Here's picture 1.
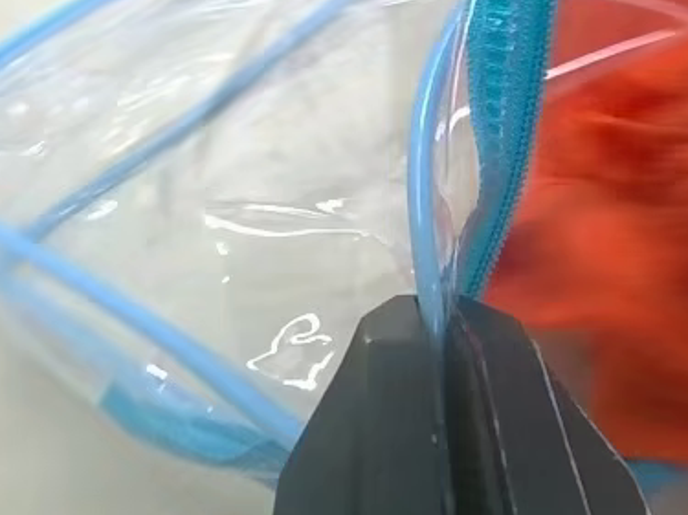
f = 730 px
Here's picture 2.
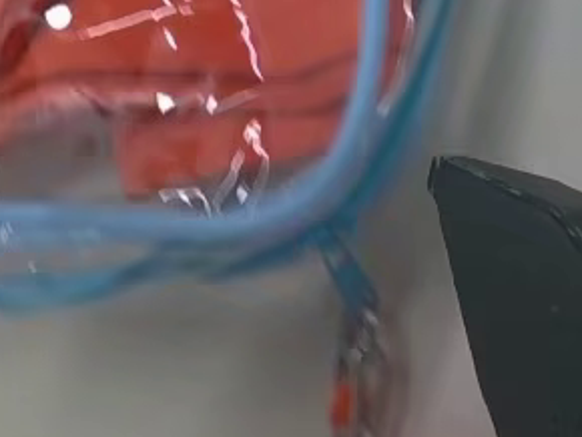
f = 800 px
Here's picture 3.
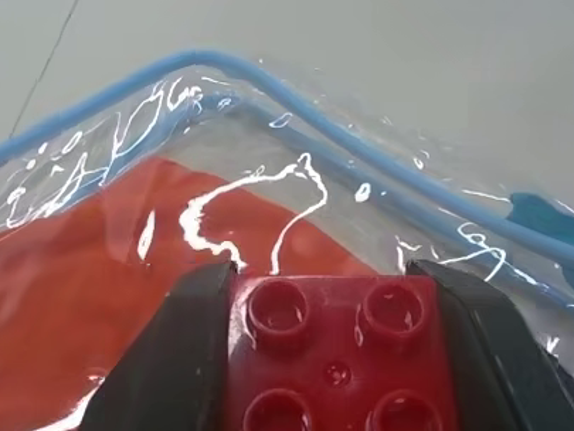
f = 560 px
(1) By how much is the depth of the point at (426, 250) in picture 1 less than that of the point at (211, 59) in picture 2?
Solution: 1.3 inches
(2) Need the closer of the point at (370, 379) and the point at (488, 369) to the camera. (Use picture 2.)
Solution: the point at (488, 369)
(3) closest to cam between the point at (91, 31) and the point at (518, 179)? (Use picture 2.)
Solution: the point at (518, 179)
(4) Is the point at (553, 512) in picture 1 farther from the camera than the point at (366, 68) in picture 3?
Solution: no
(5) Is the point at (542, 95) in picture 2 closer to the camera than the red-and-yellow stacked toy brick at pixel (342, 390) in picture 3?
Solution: no
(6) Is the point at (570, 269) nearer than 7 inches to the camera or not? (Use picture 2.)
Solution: yes
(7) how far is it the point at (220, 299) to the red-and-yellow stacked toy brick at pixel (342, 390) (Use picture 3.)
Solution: 0.8 inches
